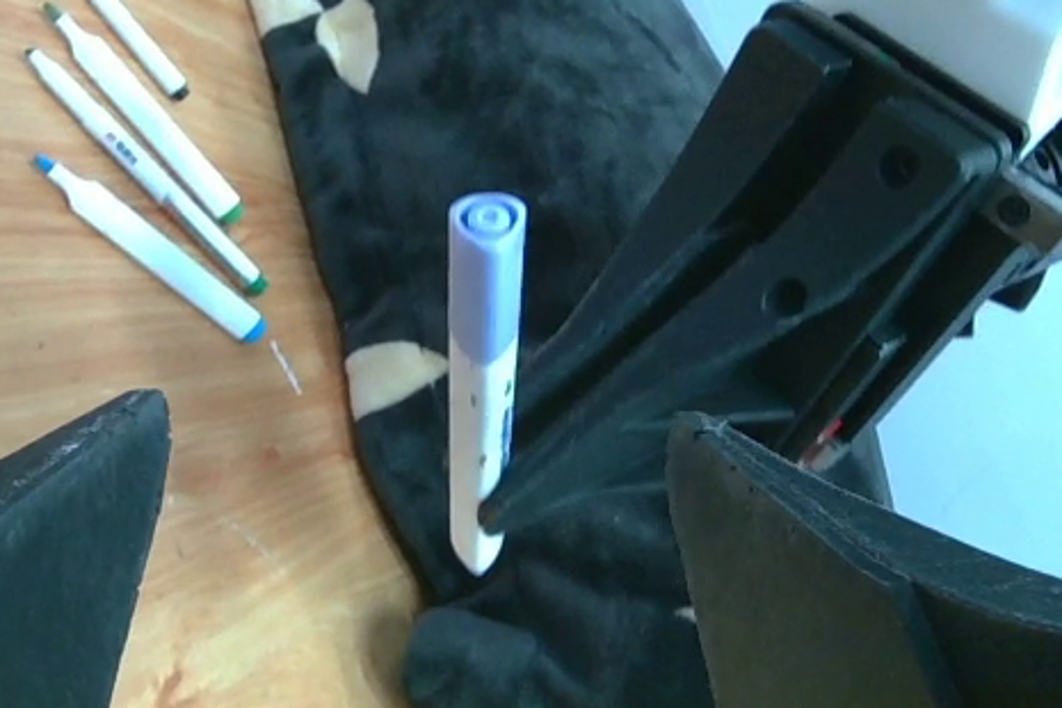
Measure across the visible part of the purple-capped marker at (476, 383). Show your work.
Physical size: about 1.1 cm
Endpoints: (451, 383), (512, 383)
Apparent size = 512 - 451 = 61 px
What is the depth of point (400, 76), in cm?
46.3
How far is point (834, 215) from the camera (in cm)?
17.6
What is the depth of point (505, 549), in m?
0.367
